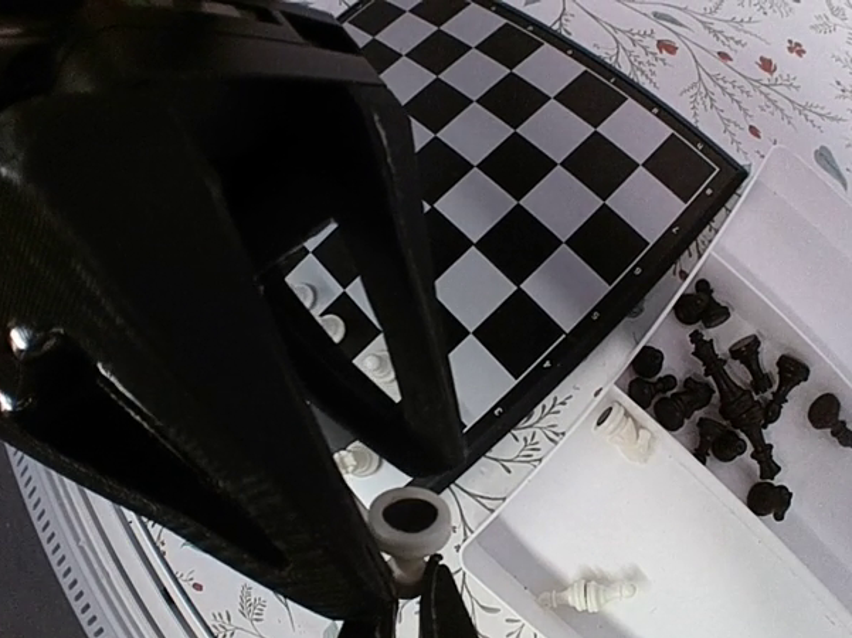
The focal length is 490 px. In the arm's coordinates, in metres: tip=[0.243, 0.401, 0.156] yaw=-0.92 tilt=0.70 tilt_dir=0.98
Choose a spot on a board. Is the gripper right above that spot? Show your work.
Board: pixel (570, 187)
Going straight down, the gripper lands at: (407, 585)
Offset right in the picture ≈ 0.057 m
Offset up in the picture ≈ 0.152 m
Picture right, in the arm's axes = (cos(yaw), sin(yaw)) = (cos(-0.92), sin(-0.92)) = (0.606, -0.796)
Picture up, in the arm's axes = (-sin(yaw), cos(yaw)) = (0.796, 0.606)
Move = offset right × picture right + offset up × picture up = 0.057 × (0.606, -0.796) + 0.152 × (0.796, 0.606) = (0.156, 0.047) m
Target = tip + move = (0.243, 0.401) + (0.156, 0.047) = (0.399, 0.448) m
Length of the move = √(0.156² + 0.047²) = 0.163 m
Lined up (within 0.02 m)? 0.163 ≥ 0.02, so no
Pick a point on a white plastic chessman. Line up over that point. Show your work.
White plastic chessman: pixel (589, 596)
Going straight down, the gripper lands at: (407, 585)
Offset right in the picture ≈ 0.052 m
Offset up in the picture ≈ -0.049 m
Picture right, in the arm's axes = (cos(yaw), sin(yaw)) = (cos(-0.92), sin(-0.92)) = (0.606, -0.796)
Picture up, in the arm's axes = (-sin(yaw), cos(yaw)) = (0.796, 0.606)
Move = offset right × picture right + offset up × picture up = 0.052 × (0.606, -0.796) + (-0.049) × (0.796, 0.606) = (-0.007, -0.071) m
Target = tip + move = (0.243, 0.401) + (-0.007, -0.071) = (0.236, 0.330) m
Length of the move = √((-0.007)² + (-0.071)²) = 0.071 m
Already lined up (within 0.02 m)? 0.071 ≥ 0.02, so no
